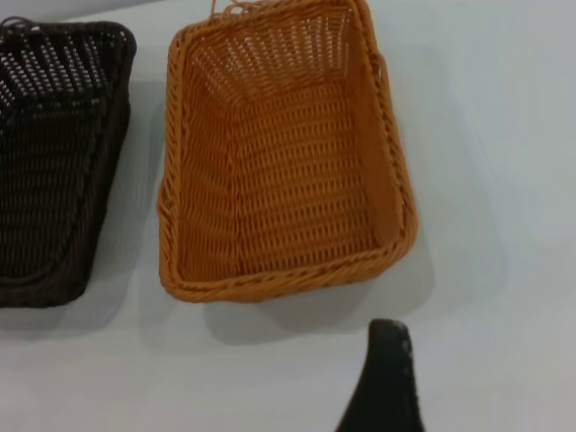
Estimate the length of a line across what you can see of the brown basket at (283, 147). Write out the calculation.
True size ≈ 19.8 cm
Edge pixels: (166, 152), (398, 140)
Apparent size = √((398 − 166)² + (152 − 140)²) = 232 px
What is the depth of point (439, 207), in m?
0.543
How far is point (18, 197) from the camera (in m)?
0.640
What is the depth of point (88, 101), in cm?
69.3
